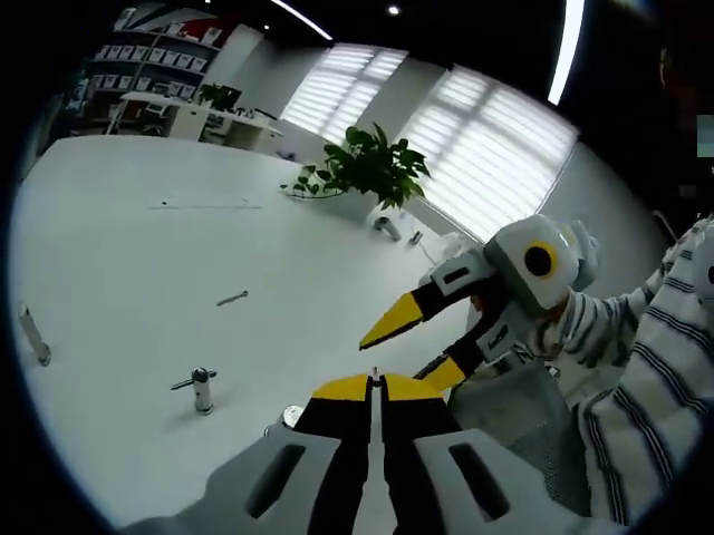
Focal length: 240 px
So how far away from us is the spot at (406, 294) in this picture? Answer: 6.6 inches.
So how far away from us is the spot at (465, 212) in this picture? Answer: 88.2 inches.
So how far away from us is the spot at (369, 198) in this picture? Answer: 32.3 inches.
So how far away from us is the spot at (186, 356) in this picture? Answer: 6.7 inches.
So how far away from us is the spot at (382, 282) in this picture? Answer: 22.0 inches.
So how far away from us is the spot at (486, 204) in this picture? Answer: 84.0 inches.
